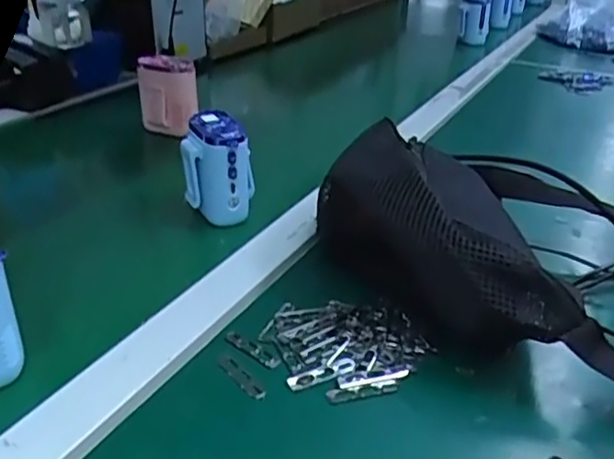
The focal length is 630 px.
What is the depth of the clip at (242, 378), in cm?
37.4
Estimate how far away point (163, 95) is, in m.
0.70
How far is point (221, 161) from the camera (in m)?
0.52
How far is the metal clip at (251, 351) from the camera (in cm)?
39.7
